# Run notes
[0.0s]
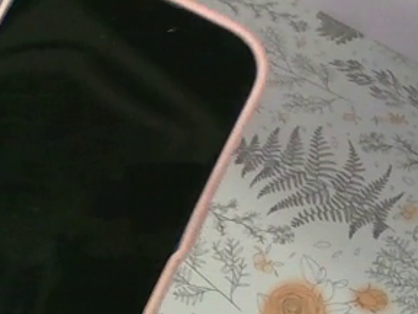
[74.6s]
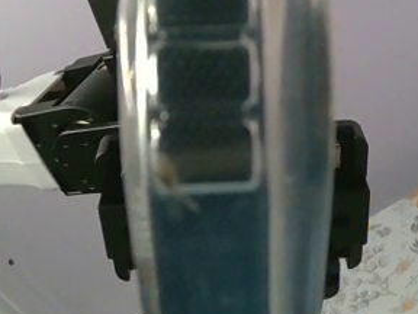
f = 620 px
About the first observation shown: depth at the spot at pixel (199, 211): 6.7 in
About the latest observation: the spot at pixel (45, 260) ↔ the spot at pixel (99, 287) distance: 3.4 in
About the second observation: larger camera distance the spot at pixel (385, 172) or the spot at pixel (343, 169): the spot at pixel (385, 172)
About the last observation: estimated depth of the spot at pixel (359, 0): 29.9 in
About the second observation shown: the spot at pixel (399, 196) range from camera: 34.6 in
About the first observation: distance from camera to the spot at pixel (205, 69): 6.7 in
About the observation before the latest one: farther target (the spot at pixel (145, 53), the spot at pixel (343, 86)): the spot at pixel (343, 86)
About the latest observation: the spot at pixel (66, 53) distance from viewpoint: 30.4 in
